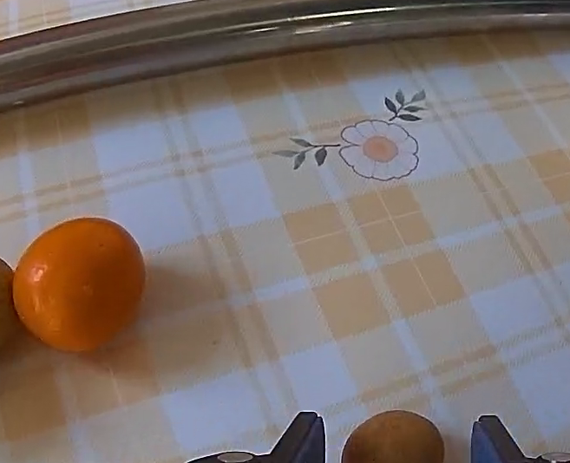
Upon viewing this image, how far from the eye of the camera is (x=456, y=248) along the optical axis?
8.64 inches

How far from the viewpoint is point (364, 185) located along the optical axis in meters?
0.23

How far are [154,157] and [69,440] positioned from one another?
103 mm

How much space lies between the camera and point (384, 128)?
0.810 ft

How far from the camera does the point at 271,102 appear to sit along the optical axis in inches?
9.77

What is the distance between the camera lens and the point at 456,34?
0.28 meters

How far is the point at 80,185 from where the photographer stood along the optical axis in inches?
8.60

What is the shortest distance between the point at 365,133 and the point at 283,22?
0.06 m

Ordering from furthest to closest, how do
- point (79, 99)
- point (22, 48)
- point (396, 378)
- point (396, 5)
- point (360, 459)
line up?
point (396, 5)
point (79, 99)
point (22, 48)
point (396, 378)
point (360, 459)

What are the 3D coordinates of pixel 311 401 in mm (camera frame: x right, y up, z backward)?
(7, -49, -184)

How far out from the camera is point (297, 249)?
0.697ft

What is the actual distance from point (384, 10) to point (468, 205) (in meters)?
0.09

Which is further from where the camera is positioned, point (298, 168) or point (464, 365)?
point (298, 168)

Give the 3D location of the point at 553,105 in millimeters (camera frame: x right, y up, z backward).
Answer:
(117, 58, -267)

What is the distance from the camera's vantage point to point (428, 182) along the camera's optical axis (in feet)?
0.77

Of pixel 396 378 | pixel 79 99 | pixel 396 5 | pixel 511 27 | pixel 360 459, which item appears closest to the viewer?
pixel 360 459

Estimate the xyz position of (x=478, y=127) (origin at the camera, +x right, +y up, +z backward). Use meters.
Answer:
(0.078, 0.043, -0.253)

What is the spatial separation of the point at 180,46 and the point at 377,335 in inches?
5.18

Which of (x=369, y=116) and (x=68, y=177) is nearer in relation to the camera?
(x=68, y=177)

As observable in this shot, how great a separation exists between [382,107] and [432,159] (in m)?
0.03

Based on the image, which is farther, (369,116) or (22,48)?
(369,116)

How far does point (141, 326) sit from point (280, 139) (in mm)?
88

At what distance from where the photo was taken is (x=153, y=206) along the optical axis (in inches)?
8.52
